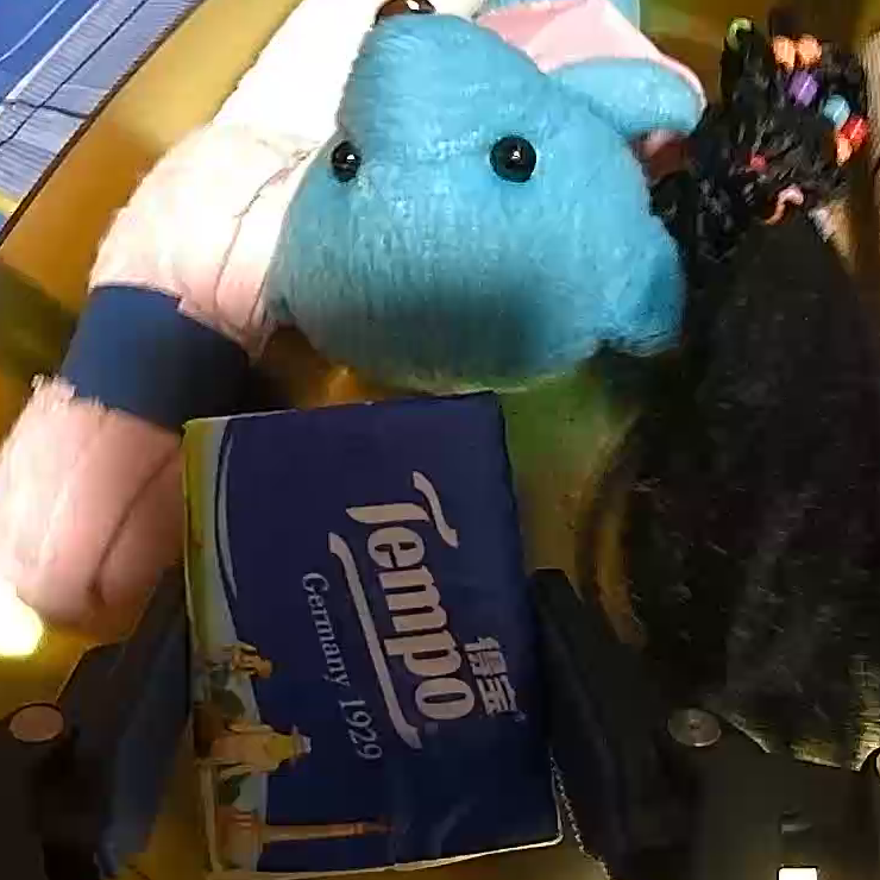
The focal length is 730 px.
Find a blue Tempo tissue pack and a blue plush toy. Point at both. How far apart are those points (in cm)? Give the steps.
Blue Tempo tissue pack: at (368, 704), depth ≈ 9.4 cm
Blue plush toy: at (473, 232), depth ≈ 11.6 cm
Offset across the image ≈ 7.1 cm
Depth offset = 11.6 - 9.4 = 2.2 cm
Straight-line distance = sqrt(offset across the image^2 + depth offset^2) = sqrt(7.1^2 + 2.2^2) = 7.4 cm
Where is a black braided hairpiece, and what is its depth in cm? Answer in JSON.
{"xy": [784, 554], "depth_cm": 9.6}
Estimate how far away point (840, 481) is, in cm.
9.7
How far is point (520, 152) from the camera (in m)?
0.115
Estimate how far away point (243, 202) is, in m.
0.162
